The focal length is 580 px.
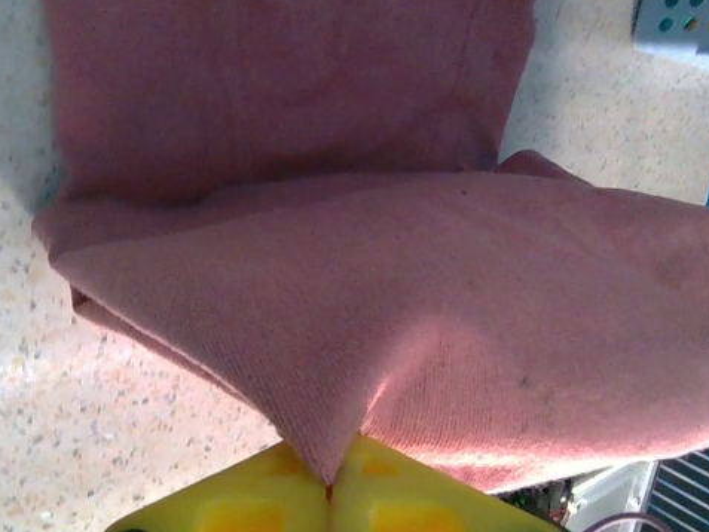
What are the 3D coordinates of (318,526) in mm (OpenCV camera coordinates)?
(-4, 29, 64)

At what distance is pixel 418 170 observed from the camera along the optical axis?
1.000 ft

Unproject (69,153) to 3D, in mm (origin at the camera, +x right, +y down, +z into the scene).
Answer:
(-103, -41, 202)

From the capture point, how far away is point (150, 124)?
0.711 ft

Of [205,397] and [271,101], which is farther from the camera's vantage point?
[205,397]

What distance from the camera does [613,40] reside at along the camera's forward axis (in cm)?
39.4

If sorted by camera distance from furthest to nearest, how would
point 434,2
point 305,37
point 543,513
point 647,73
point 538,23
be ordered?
1. point 543,513
2. point 647,73
3. point 538,23
4. point 434,2
5. point 305,37

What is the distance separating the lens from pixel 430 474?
7.7cm

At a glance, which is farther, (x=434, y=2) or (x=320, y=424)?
(x=434, y=2)

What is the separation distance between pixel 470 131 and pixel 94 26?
8.01 inches

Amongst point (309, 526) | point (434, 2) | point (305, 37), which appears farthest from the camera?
point (434, 2)

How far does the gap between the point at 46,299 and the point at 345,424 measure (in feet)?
0.58

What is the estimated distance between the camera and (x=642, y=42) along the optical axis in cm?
39.9

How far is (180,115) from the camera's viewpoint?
0.733 feet

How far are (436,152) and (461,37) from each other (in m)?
0.06

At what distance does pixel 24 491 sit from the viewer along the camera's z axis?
9.12 inches

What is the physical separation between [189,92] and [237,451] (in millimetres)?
179

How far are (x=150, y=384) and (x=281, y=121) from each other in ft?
0.43

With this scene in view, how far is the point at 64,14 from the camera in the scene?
190 mm

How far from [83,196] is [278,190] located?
0.07 metres

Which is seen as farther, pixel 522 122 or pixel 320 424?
pixel 522 122

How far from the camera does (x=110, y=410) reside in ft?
0.80

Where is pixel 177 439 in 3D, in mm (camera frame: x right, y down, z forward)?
(-84, 82, 271)
